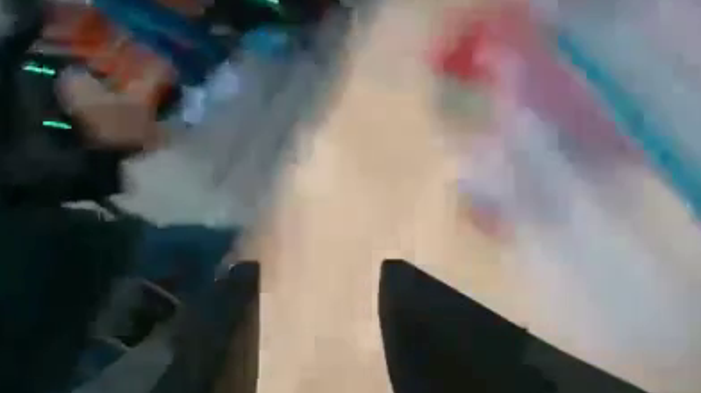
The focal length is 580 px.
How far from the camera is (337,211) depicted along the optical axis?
1.331 feet

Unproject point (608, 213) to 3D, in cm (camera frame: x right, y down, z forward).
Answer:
(10.4, 0.7, 25.2)

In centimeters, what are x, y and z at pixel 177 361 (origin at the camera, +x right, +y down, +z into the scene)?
(-2.0, 1.9, 6.4)

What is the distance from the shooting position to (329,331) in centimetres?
32.4

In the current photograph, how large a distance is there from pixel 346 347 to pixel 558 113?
16.2 centimetres

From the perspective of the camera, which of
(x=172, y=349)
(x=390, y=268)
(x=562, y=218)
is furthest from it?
(x=562, y=218)

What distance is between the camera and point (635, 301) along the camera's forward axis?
220 millimetres

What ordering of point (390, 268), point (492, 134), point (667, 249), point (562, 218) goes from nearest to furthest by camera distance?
point (390, 268) < point (667, 249) < point (562, 218) < point (492, 134)

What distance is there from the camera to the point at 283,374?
324 millimetres

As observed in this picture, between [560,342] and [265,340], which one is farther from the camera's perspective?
[265,340]

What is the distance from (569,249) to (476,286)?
0.04 m

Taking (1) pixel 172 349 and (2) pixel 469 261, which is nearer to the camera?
(1) pixel 172 349

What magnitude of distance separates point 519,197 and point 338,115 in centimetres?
24.9

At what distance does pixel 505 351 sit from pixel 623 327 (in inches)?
6.49

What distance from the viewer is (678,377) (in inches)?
7.61

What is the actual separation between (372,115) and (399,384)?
0.38m

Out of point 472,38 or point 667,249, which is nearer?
point 667,249

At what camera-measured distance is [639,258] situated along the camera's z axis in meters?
0.23

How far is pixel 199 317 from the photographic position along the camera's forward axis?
7.7cm

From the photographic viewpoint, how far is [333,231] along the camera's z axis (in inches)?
15.41

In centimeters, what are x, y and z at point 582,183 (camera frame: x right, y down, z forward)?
(10.2, -0.6, 27.3)

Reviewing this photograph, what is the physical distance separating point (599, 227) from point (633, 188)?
0.069ft

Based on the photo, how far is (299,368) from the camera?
31.7cm
